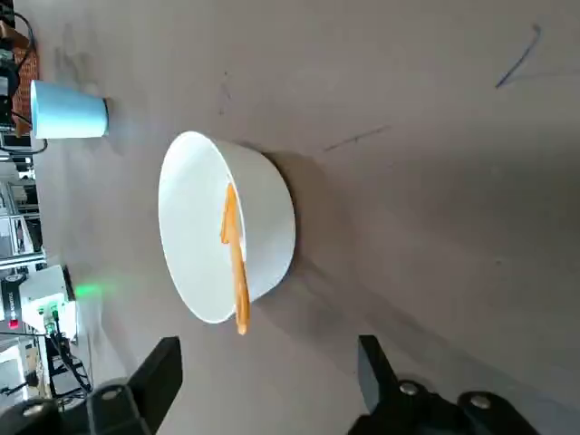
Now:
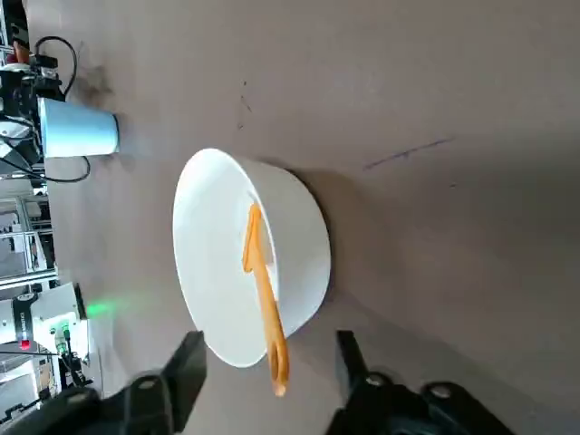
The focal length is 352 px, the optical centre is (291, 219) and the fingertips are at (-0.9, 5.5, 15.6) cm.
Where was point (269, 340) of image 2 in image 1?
[236, 294]
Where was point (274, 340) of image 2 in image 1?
[239, 292]
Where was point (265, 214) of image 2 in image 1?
[236, 190]
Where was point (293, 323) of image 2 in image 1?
[261, 286]
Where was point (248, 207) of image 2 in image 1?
[226, 186]
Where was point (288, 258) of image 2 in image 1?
[256, 228]
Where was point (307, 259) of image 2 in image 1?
[273, 229]
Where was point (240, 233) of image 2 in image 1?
[219, 211]
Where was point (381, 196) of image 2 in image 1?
[337, 175]
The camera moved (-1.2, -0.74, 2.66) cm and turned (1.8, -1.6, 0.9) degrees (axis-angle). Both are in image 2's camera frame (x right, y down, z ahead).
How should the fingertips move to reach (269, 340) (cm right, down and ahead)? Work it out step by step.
In image 1: (236, 294)
Lens distortion: small
Corrected for the turn = (236, 294) rotated by (-1.8, 1.6, -0.9) degrees = (247, 306)
Shift in y = 306 - 340 = -34 px
Pixels from centre = 306 - 219 = 87 px
Depth = (focal length * move down - pixels from centre * move ahead) / shift = (352 * (-0.74) - 87 * 2.66) / (-34) = (-260.48 - 231.42) / (-34) = -491.9 / (-34) = 14.5 cm
Right of the camera = (x - centre x) * depth / focal length = (269 - 291) * 14.5 / 352 = -0.9 cm
Down from the camera = (y - centre y) * depth / focal length = (340 - 219) * 14.5 / 352 = 5.0 cm
From the fingertips = (right, down, depth) - fingertips = (-0.9, 5.0, 14.5) - (-0.9, 5.5, 15.6) = (0.0, -0.5, -1.1) cm
Between the fingers? yes
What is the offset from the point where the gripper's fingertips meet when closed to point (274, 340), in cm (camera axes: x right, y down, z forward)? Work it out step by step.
In image 1: (239, 292)
Lens distortion: small
Corrected for the turn = (239, 292) rotated by (-1.8, 1.6, -0.9) degrees = (250, 304)
Shift in y = 304 - 340 = -36 px
Pixels from centre = 304 - 219 = 85 px
Depth = (focal length * move down - pixels from centre * move ahead) / shift = (352 * (-0.74) - 85 * 2.66) / (-36) = (-260.48 - 226.1) / (-36) = -486.58 / (-36) = 13.5 cm
Right of the camera = (x - centre x) * depth / focal length = (274 - 291) * 13.5 / 352 = -0.7 cm
Down from the camera = (y - centre y) * depth / focal length = (340 - 219) * 13.5 / 352 = 4.6 cm
From the fingertips = (right, down, depth) - fingertips = (-0.7, 4.6, 13.5) - (-0.9, 5.5, 15.6) = (0.2, -0.9, -2.1) cm
Between the fingers? maybe
